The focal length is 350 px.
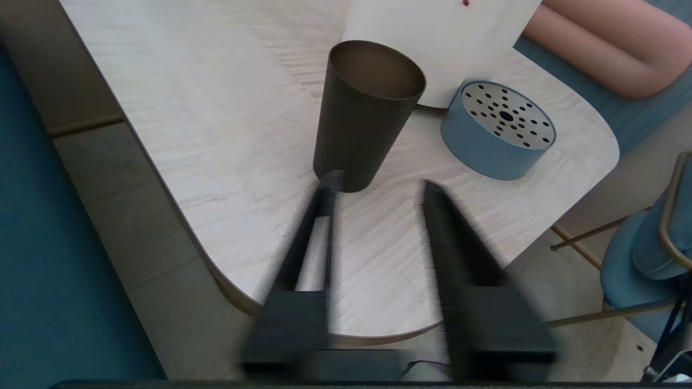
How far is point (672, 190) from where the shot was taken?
82.3cm

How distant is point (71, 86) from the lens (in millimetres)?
1099

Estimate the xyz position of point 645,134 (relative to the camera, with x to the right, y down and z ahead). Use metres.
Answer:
(0.969, -0.205, 1.131)

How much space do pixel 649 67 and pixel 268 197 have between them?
124.5 cm

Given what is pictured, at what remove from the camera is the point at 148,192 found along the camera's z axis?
46.17 inches

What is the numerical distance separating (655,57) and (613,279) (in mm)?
652

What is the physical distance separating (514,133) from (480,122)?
4.3 cm

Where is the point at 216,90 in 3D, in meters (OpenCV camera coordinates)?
(-0.141, -0.117, 0.382)

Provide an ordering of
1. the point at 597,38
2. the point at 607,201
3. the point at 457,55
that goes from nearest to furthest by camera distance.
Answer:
the point at 457,55 < the point at 597,38 < the point at 607,201

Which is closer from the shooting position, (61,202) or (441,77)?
(441,77)

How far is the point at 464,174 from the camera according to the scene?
1.293ft

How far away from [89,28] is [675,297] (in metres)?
1.13

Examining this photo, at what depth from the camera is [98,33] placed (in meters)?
0.39

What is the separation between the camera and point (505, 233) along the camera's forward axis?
0.35 metres

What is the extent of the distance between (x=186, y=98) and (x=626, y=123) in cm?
135.5

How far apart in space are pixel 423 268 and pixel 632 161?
4.208ft

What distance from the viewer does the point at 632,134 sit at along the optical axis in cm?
115.5

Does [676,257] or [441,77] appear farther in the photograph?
[676,257]

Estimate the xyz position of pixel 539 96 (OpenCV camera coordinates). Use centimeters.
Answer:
(31.1, -16.3, 56.4)

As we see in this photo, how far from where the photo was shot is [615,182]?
49.27 inches

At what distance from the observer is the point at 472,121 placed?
0.38m

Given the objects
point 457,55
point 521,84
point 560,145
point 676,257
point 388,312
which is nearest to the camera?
point 388,312

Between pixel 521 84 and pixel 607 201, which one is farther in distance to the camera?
pixel 607 201
